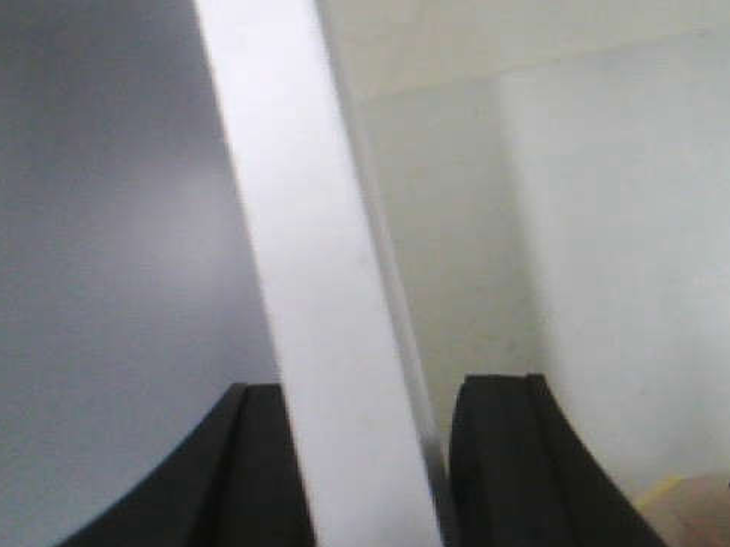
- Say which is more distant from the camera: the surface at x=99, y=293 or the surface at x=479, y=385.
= surface at x=99, y=293
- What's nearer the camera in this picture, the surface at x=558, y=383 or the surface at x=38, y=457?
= surface at x=558, y=383
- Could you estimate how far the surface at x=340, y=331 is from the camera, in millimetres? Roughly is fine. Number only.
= 85
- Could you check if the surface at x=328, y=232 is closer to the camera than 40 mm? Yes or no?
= No.
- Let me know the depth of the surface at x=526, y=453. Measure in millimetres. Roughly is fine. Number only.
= 92
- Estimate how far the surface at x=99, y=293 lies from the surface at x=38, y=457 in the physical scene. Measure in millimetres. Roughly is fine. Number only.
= 270
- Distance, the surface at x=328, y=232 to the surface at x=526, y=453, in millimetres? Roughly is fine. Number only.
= 37
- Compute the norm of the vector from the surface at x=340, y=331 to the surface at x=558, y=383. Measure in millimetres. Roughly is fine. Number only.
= 240
